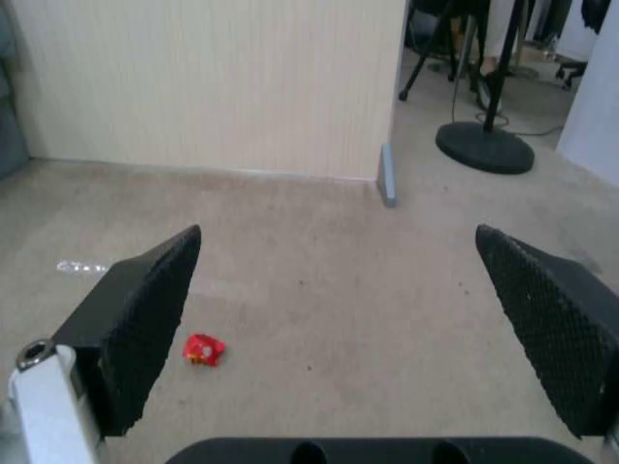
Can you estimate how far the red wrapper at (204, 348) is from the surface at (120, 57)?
79.0 cm
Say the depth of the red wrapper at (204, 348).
56.5 cm
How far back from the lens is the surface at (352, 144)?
105.9 cm
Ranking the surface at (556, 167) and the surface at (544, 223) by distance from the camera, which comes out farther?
the surface at (556, 167)
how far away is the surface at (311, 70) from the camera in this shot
95.7 cm
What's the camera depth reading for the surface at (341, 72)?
95.5 cm
